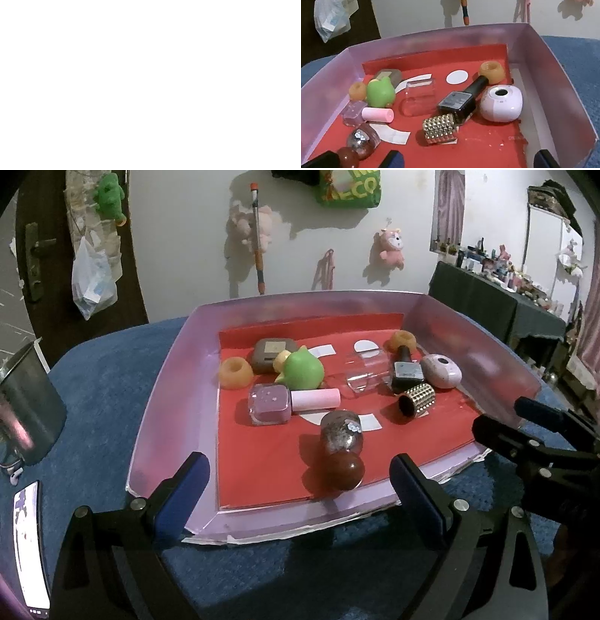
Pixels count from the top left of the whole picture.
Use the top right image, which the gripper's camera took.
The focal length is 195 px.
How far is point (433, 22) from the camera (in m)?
1.256
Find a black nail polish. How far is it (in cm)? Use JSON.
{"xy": [463, 99], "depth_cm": 20.9}
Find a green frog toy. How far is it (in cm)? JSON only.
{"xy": [380, 92], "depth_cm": 23.1}
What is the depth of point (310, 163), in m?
0.100
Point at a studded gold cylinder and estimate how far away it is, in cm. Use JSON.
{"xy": [438, 129], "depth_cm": 18.0}
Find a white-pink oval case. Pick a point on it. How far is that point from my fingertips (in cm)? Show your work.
Where the fingertips would meet: pixel (470, 154), depth ≈ 12.9 cm
White-pink oval case: pixel (501, 103), depth ≈ 19.0 cm
Ahead = object depth - fingertip depth = 19.0 - 12.9 = 6.1 cm
Right of the fingertips ≈ 3.1 cm
Down from the fingertips ≈ -3.4 cm
Distance = √(ahead² + right² + down²) = √(6.1² + 3.1² + (-3.4)²) = 7.6 cm
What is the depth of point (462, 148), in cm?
18.3
